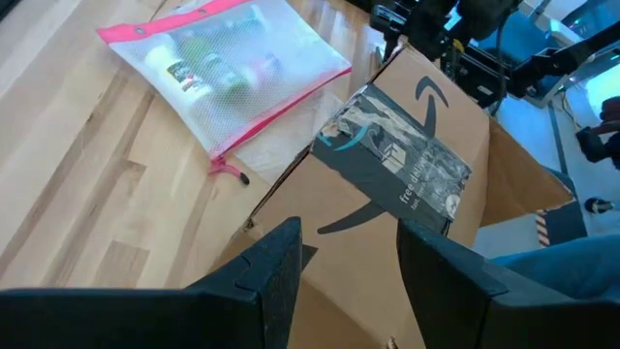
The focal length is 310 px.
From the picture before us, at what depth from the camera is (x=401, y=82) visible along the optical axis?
24.0cm

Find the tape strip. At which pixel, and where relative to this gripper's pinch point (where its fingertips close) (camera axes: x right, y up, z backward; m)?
[392,160], offset (0.043, 0.030, -0.098)

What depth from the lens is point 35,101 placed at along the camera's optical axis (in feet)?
1.251

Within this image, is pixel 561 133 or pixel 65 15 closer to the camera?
pixel 65 15

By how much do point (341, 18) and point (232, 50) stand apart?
1.000 feet

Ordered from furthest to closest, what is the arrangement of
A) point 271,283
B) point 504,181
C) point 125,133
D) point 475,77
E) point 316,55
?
point 475,77 → point 316,55 → point 125,133 → point 504,181 → point 271,283

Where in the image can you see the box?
(407, 184)

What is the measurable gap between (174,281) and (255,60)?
0.344m

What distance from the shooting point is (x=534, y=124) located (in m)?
2.306

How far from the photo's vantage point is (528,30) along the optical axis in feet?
5.461

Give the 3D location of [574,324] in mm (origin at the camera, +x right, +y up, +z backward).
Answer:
(32, -18, -38)

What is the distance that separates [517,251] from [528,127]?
1033 mm

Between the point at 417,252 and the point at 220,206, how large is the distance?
37.5 centimetres

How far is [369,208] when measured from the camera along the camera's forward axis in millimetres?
188

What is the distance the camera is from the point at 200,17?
1.625 feet

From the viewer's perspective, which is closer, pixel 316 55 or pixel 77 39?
pixel 77 39

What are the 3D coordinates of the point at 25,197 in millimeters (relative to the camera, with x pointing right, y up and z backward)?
(-317, -22, -343)

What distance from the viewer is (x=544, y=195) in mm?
284

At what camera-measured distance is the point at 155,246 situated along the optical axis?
0.376 metres
